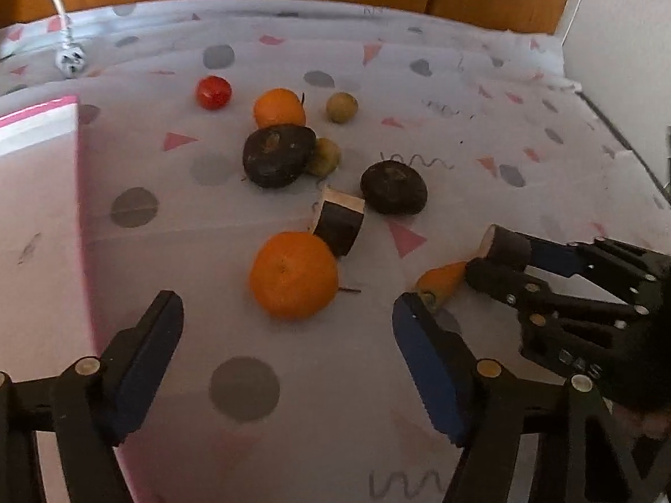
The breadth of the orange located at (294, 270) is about 4.0 centimetres.
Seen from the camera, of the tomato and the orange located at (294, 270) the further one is the tomato.
